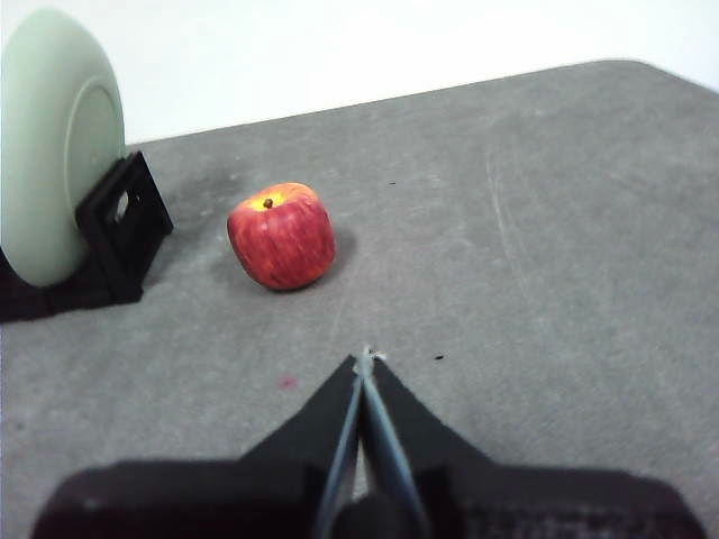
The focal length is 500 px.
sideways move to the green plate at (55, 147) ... left 20 cm
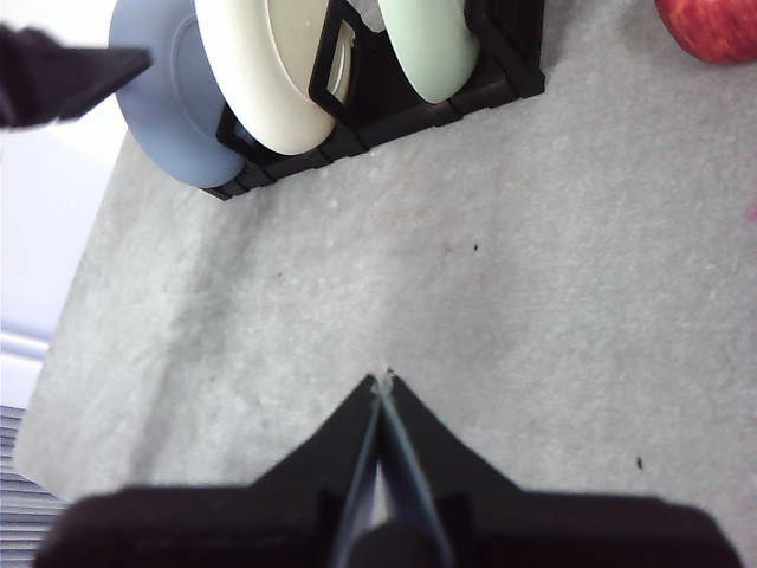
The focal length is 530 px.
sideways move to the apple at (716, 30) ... right 16 cm
